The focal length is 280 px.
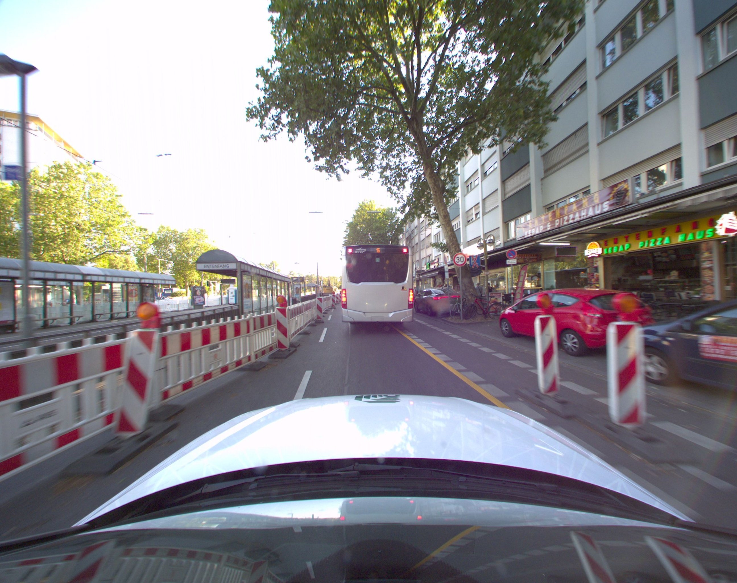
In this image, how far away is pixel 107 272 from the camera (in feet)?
49.8

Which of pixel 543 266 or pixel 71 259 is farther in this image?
pixel 71 259

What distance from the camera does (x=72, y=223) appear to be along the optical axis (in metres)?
35.4

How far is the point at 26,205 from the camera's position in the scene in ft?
12.0

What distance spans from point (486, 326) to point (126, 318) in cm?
2225

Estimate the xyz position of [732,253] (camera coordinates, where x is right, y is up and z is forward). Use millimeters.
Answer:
(9907, 980, 7606)

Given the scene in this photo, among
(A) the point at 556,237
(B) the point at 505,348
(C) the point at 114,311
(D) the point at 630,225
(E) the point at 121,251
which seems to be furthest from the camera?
(E) the point at 121,251

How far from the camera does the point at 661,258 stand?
12.5 metres

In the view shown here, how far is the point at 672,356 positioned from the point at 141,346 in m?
6.99

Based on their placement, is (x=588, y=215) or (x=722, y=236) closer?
(x=722, y=236)

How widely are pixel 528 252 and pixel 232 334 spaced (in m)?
16.4

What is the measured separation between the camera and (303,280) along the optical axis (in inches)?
1386

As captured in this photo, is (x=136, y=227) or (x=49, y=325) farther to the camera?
(x=136, y=227)

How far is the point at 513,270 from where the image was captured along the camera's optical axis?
744 inches

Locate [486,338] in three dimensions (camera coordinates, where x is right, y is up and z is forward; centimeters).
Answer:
(356, -152, 869)

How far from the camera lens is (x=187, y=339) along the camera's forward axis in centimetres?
395

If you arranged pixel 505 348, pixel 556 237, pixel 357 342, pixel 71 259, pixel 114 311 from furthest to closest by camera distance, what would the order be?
pixel 71 259, pixel 114 311, pixel 556 237, pixel 357 342, pixel 505 348

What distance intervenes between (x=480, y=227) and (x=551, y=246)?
29.4 ft

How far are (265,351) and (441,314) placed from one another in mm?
9831

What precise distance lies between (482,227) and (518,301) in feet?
52.8

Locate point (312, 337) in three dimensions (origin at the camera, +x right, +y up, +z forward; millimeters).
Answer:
(-2002, -1552, 9065)

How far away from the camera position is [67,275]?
1274 cm

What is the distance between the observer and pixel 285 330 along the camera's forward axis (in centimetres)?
674
